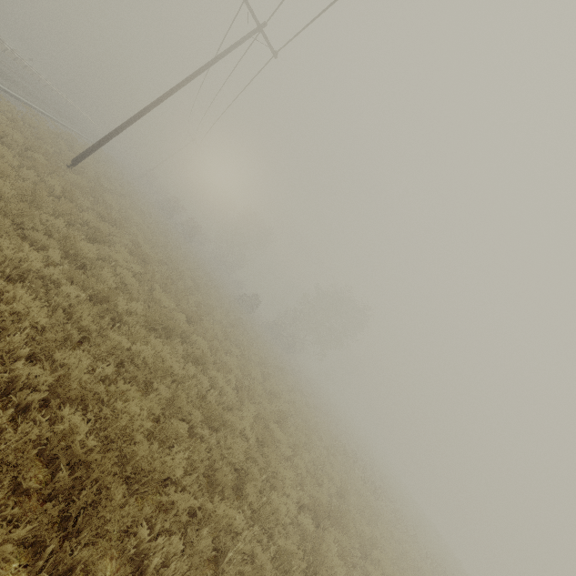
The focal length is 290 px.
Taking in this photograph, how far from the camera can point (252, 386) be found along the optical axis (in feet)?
40.5

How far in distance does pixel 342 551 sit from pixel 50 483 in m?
7.18

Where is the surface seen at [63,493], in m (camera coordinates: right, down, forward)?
(-2.46, 2.25, 3.20)

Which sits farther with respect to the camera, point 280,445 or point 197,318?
point 197,318

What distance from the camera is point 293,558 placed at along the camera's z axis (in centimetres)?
523

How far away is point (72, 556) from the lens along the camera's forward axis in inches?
108

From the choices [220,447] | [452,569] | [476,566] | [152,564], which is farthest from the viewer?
[476,566]

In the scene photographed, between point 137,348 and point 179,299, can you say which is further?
point 179,299

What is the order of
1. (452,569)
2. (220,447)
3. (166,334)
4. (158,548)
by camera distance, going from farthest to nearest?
1. (452,569)
2. (166,334)
3. (220,447)
4. (158,548)

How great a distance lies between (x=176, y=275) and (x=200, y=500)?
12.0 m

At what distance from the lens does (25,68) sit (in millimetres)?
30417

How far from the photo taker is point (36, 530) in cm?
277

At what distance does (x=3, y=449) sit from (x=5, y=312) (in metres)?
2.26

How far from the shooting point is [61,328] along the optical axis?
491cm

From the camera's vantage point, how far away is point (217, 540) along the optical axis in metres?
4.46

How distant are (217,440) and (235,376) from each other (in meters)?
4.54

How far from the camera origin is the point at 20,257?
17.4 feet

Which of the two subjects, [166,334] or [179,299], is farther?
[179,299]

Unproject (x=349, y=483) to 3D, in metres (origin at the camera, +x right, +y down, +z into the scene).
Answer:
(3.11, 9.89, 14.70)

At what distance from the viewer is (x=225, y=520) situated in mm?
4358
